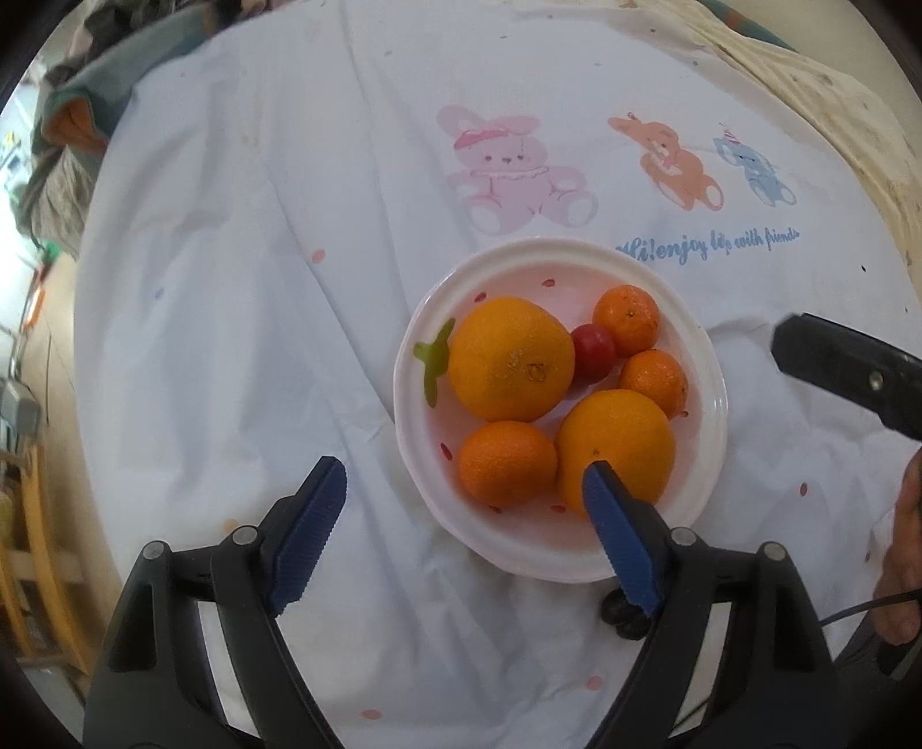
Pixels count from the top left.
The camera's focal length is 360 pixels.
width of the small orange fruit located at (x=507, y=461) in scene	4.5 centimeters
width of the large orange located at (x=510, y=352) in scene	6.0 centimeters
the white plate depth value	16.1 centimeters
